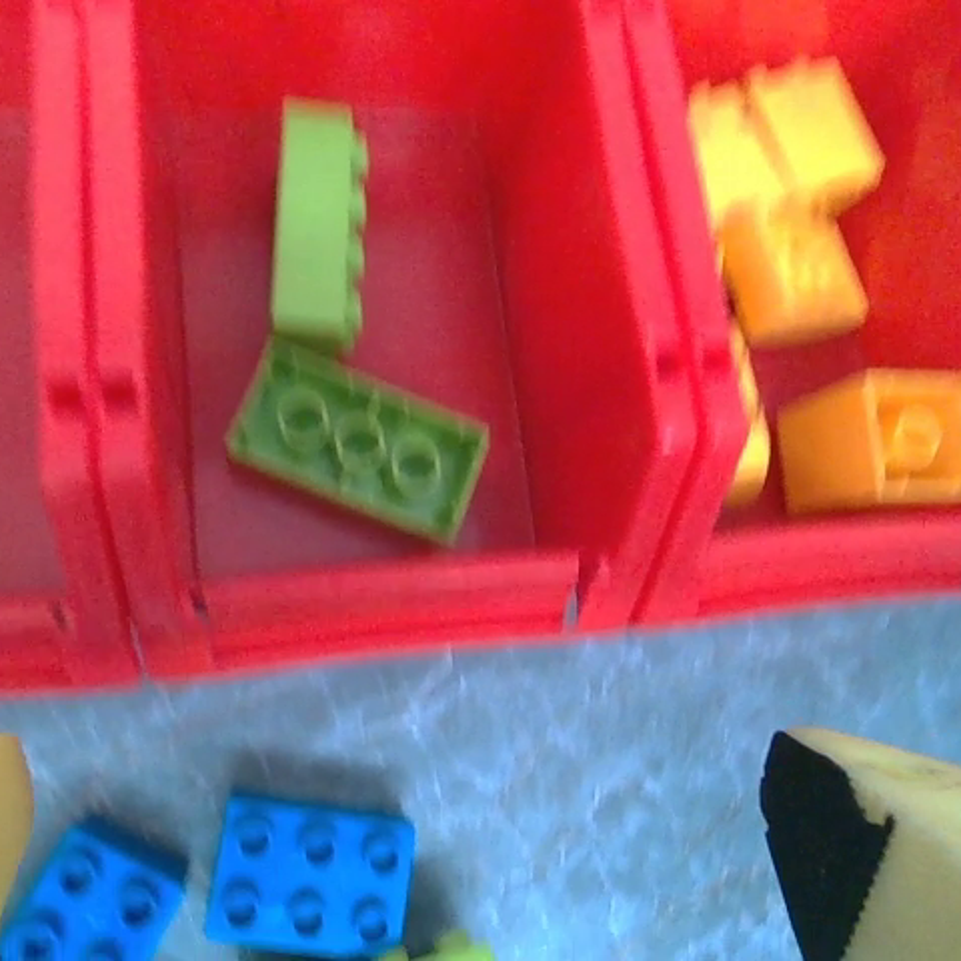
my fingertips and the small orange lego located at (x=881, y=439), less than 90 millimeters apart? (yes/no)
no

In the gripper's frame of reference, is the smaller blue brick located at (x=313, y=875) up or down from the jaws' axis, and how much in mm? Use signs: + is up.
-99

Along the approach vector, what's the offset from the TCP to the smaller blue brick located at (x=313, y=875) in mm?
62

Tell me whether the smaller blue brick located at (x=313, y=875) is left or right of the end effector.
left

Would the gripper still be short of the long lime green lego located at (x=327, y=429) after advancing 70 millimeters in the direction it points? (yes/no)
yes

